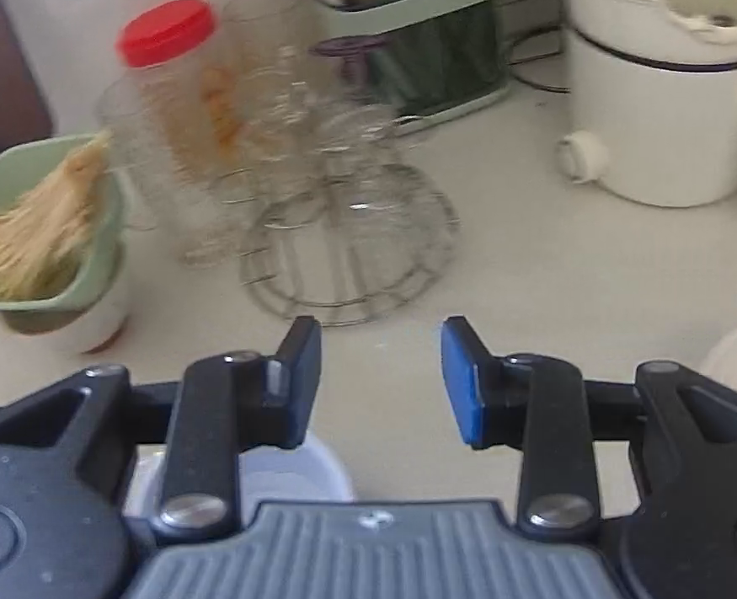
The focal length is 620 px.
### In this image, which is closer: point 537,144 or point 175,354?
point 175,354

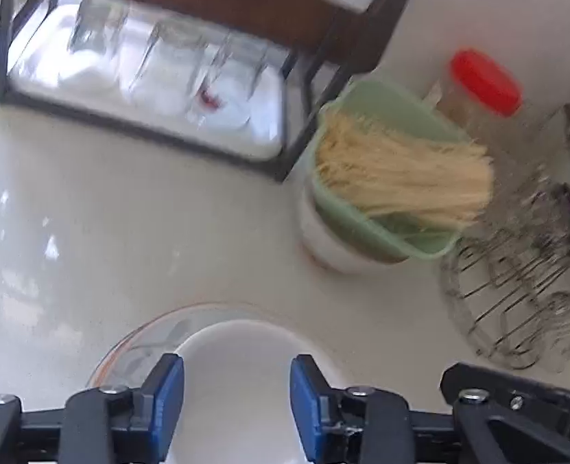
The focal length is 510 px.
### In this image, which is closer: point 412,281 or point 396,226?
point 396,226

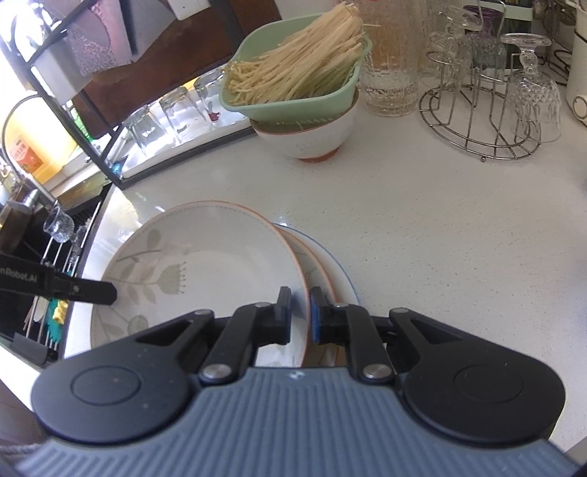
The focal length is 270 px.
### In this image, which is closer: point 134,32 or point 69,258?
point 134,32

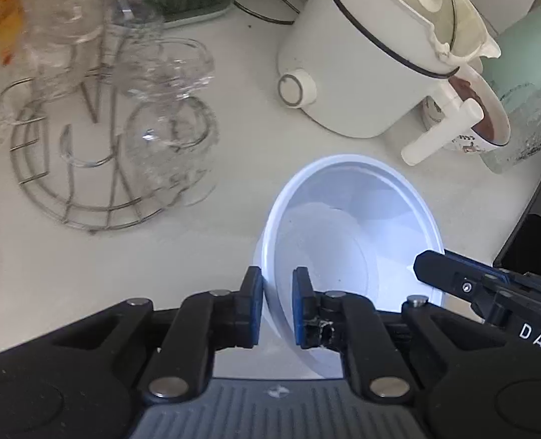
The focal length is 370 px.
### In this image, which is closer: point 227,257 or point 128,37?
point 128,37

